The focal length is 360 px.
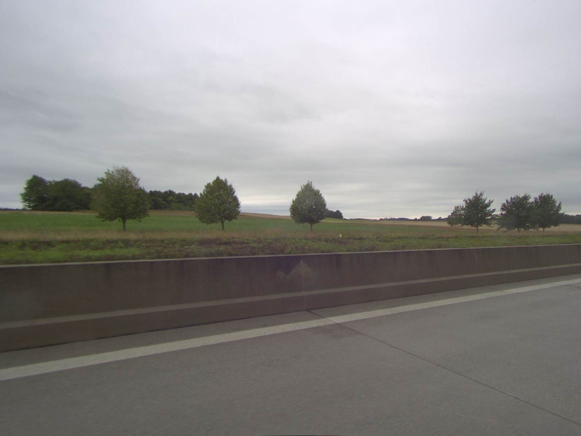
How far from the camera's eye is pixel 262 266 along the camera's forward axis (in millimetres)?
5763

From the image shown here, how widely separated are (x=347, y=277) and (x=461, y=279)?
343 centimetres

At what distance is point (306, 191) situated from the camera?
43.4m

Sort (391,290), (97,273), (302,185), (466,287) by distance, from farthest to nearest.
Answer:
(302,185)
(466,287)
(391,290)
(97,273)

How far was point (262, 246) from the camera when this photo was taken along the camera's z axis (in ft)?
22.0

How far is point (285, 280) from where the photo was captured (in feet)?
19.6

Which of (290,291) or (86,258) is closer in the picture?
(86,258)

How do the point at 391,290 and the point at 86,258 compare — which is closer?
the point at 86,258

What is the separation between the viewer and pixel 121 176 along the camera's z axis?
1344 inches

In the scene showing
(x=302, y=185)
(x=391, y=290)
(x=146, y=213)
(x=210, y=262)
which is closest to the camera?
(x=210, y=262)

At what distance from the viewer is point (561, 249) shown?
1077cm

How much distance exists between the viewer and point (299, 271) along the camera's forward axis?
19.9ft

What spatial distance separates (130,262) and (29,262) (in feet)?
3.69

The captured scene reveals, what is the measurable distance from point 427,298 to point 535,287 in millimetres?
3201

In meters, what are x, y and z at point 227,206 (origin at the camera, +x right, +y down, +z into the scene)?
(-6.62, -1.12, 38.16)

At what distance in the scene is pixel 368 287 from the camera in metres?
6.76

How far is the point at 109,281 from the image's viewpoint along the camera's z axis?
4679 millimetres

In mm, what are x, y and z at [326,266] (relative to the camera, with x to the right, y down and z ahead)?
(643, 830, 6386)

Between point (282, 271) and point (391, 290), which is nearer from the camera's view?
point (282, 271)

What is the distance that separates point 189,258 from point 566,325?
222 inches

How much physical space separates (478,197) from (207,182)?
157 ft

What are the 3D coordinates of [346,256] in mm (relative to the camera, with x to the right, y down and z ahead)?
(1053, 691, 6637)

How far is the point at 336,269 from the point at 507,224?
74.5 meters
